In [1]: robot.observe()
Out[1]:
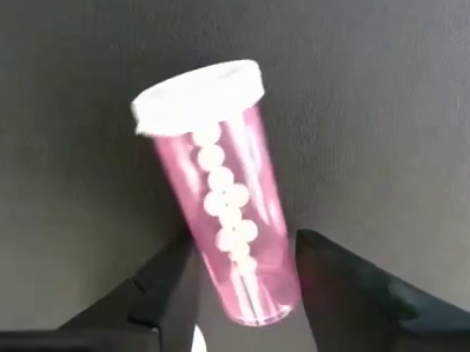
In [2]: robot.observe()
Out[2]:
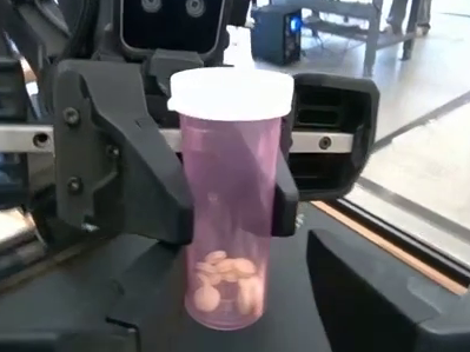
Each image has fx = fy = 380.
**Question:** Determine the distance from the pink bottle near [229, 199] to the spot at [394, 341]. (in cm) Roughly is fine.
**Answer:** 4 cm.

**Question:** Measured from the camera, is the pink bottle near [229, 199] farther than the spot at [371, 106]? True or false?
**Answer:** False.

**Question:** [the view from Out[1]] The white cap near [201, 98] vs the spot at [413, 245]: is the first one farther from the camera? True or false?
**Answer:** False.

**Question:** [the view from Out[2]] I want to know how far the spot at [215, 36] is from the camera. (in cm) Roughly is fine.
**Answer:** 17 cm.

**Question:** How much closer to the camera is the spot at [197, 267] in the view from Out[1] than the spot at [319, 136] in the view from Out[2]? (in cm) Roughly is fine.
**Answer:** 8 cm.

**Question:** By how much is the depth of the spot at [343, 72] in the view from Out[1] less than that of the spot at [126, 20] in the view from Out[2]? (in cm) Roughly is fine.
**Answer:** 6 cm.

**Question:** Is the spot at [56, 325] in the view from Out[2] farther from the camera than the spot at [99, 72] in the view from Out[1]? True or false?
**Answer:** True.

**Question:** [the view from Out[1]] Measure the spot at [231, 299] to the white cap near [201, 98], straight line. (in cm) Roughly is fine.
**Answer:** 5 cm.

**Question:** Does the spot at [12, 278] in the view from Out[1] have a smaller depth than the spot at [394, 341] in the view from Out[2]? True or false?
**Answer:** False.

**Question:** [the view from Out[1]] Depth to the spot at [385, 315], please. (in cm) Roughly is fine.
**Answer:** 6 cm.

